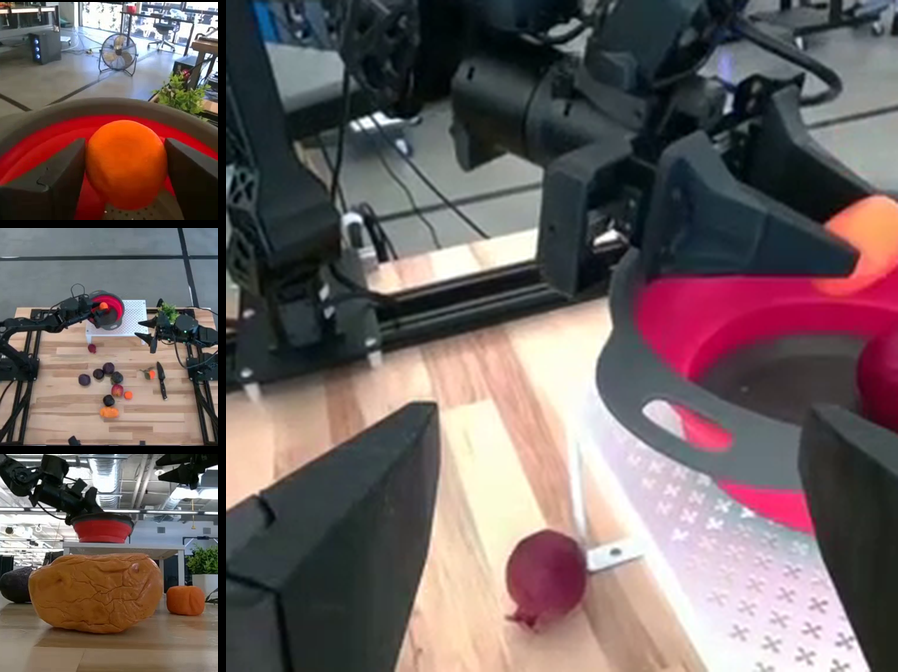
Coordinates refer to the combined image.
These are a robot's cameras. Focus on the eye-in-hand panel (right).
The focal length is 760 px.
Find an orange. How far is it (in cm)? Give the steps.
Pixel: (866, 235)
Edge pixels: (839, 214), (881, 277)
Apparent span = √((881 - 839)² + (277 - 214)²) = 76 px
Real span ≈ 3.1 cm
Depth = focal length · real span / apparent span = 760 · 3.1 / 76 = 31.0 cm
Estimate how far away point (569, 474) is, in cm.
54.2
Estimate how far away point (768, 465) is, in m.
0.23
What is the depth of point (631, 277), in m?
0.32
